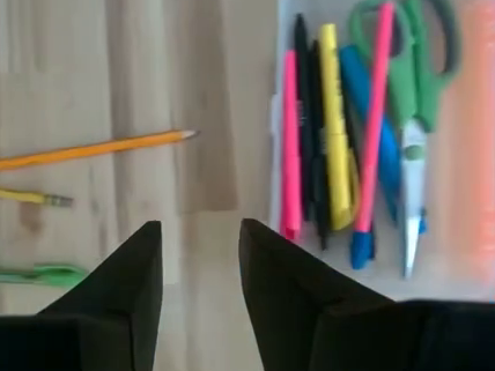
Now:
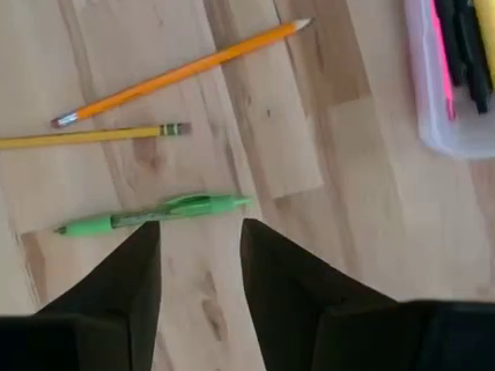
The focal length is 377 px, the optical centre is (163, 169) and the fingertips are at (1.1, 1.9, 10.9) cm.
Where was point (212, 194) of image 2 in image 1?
[78, 270]
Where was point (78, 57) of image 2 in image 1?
out of view
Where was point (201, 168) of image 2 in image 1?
[75, 242]
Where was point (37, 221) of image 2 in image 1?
out of view
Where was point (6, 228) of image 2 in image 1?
out of view
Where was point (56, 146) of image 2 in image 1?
out of view
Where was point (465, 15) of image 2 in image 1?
[318, 161]
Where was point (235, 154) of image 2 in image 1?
[108, 236]
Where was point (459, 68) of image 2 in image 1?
[310, 206]
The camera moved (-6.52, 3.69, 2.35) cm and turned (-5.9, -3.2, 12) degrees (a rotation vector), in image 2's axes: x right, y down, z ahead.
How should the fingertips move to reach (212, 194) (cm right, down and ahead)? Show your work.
Same point in image 1: (78, 270)
Lens distortion: small
With the camera's turn undone = (78, 270) rotated by (5.9, 3.2, -12) degrees = (120, 242)
Disparity in x = 120 − 212 = -92 px
Pixels from centre = 120 − 163 = -43 px
Depth = (focal length × move right − pixels from centre × move ahead) / disparity = (377 × (-6.52) − (-43) × 2.35) / (-92) = (-2458.04 − (-101.05)) / (-92) = -2356.99 / (-92) = 25.6 cm
Right of the camera = (x − centre x) × depth / focal length = (212 − 163) × 25.6 / 377 = 3.3 cm
Down from the camera = (y − centre y) × depth / focal length = (194 − 169) × 25.6 / 377 = 1.7 cm
Offset = (right, down, depth) − fingertips = (3.3, 1.7, 25.6) − (1.1, 1.9, 10.9) = (2.2, -0.2, 14.7) cm
Between the fingers? no
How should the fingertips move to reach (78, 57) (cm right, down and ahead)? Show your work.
Same point in image 1: out of view, so can't triangulate
Depth by eye ≈ 26.8 cm
Right of the camera = (x − centre x) × depth / focal length = (78 − 163) × 26.8 / 377 = -6.0 cm
Down from the camera = (y − centre y) × depth / focal length = (57 − 169) × 26.8 / 377 = -8.0 cm
Offset = (right, down, depth) − fingertips = (-6.0, -8.0, 26.8) − (1.1, 1.9, 10.9) = (-7.1, -9.9, 15.9) cm
Between the fingers? no
